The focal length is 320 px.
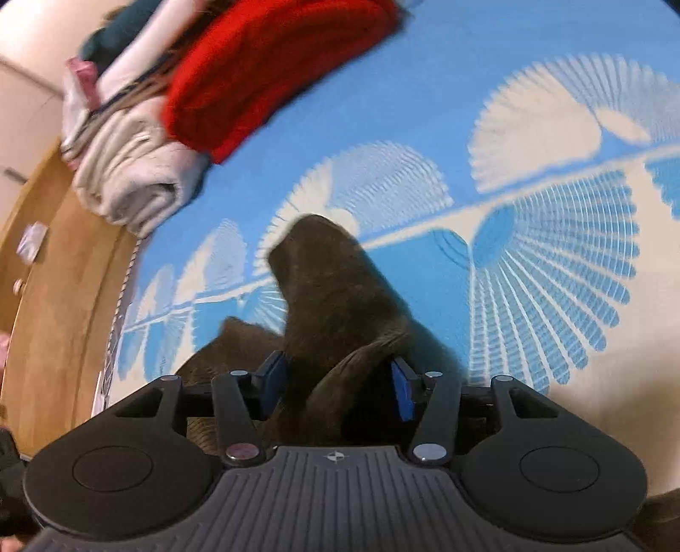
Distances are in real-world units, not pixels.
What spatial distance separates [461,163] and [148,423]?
0.287 m

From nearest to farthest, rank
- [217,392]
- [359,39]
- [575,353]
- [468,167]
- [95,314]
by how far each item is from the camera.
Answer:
[217,392]
[575,353]
[468,167]
[359,39]
[95,314]

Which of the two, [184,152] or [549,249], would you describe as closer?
[549,249]

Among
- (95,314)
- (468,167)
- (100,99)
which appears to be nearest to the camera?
(468,167)

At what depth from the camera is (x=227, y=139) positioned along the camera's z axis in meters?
0.667

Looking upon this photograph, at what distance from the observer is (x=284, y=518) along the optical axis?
0.131 ft

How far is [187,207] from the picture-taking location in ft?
2.582

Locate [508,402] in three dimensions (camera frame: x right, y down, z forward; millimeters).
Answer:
(46, 32, 72)

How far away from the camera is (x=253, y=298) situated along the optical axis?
389mm

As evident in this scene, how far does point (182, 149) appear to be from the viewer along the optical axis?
69.7 cm

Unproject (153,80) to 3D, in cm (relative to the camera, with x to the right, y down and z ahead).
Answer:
(-46.7, -51.8, 57.6)

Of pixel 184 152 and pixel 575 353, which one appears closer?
pixel 575 353

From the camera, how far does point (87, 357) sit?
87.0 cm

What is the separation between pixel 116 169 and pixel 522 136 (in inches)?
39.86

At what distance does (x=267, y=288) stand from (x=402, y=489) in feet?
1.136

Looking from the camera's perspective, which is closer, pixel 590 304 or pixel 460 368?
pixel 590 304

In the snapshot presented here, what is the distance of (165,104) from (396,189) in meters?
0.615

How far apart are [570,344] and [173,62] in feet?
2.869

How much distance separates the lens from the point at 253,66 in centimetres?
48.0

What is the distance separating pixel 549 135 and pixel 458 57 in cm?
20.0

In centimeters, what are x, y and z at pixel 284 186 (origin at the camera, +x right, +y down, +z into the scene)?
(-8.0, -14.6, 45.0)

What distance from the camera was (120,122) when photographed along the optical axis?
0.634m

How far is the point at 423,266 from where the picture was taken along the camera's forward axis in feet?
0.807
